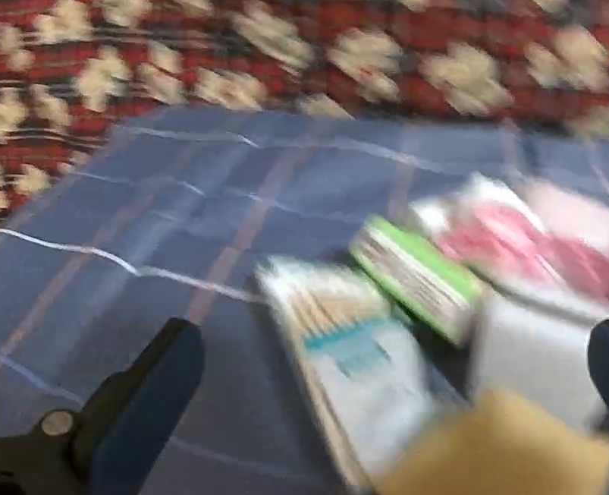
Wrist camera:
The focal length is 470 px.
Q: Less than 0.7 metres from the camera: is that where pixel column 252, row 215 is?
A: Yes
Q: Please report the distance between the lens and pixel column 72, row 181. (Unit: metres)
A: 0.355 metres
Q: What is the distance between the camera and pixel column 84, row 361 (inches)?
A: 8.2 inches
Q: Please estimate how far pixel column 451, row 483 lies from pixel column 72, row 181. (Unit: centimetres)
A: 35.4 centimetres
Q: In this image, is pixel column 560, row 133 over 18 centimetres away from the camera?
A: Yes
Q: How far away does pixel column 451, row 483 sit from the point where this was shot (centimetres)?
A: 12.1 centimetres
